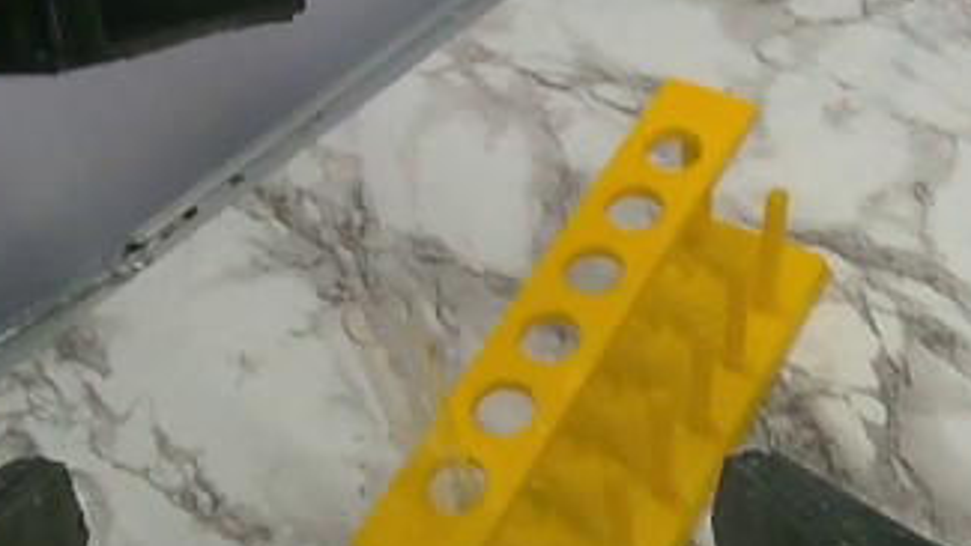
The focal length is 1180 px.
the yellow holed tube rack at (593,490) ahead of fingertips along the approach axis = 0.163 m
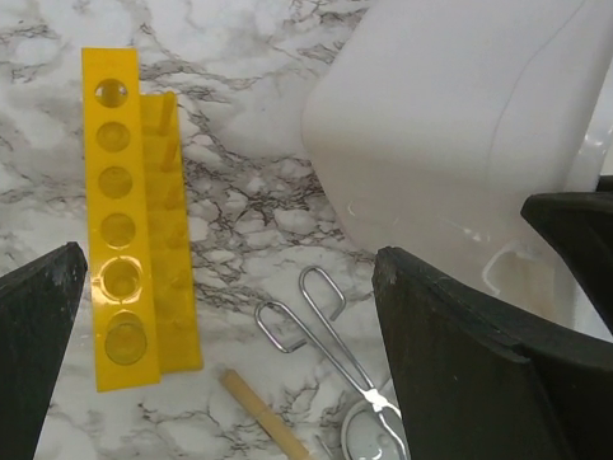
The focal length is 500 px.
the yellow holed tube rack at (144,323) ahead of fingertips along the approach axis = 0.058 m
